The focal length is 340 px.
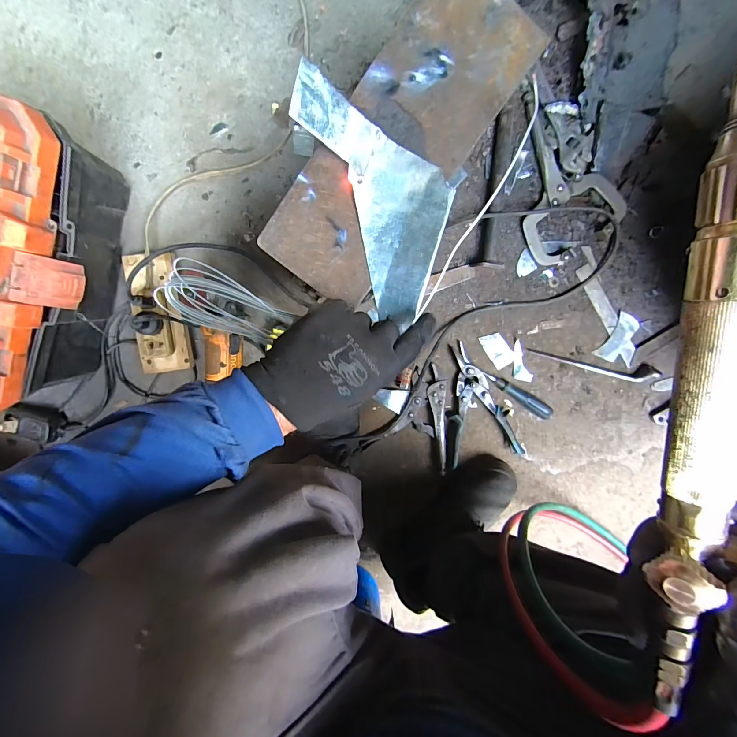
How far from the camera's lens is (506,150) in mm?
538

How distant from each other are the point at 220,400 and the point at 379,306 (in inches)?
7.24

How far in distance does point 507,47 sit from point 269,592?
1.598 ft

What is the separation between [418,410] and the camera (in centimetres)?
63.2

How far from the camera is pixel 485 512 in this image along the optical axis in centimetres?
62.1

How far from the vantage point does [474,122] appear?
1.083ft

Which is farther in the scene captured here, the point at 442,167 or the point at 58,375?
the point at 58,375

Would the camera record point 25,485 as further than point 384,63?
No

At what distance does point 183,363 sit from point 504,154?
2.086 ft

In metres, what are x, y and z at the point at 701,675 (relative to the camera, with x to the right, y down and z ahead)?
(0.180, 0.166, 0.184)

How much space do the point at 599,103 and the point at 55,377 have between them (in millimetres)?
935

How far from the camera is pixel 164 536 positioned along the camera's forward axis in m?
0.195

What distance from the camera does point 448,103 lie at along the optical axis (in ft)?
1.074

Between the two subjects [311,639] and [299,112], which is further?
[299,112]

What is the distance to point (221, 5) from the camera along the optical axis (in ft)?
1.750

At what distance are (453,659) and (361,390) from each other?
33.9 centimetres

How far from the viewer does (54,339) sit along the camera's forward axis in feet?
1.622

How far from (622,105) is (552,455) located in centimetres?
59.5

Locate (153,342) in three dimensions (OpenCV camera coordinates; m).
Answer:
(-0.357, -0.043, 0.561)

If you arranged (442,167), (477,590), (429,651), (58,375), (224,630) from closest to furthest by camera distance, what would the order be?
(224,630) < (442,167) < (429,651) < (477,590) < (58,375)

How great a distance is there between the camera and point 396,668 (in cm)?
33.2

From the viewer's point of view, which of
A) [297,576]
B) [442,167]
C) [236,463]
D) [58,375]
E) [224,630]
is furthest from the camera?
[58,375]

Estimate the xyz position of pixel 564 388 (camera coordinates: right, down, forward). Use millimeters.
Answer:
(375, 39, 648)
